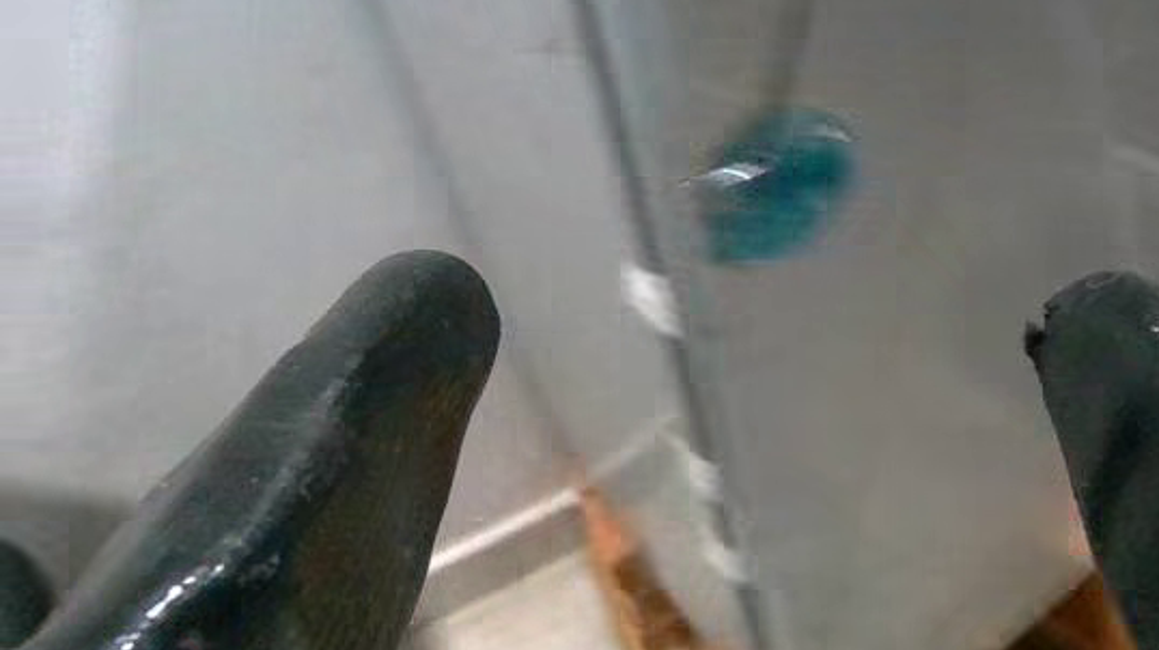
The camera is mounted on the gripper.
the small teal blob grasp width ... 3.0in
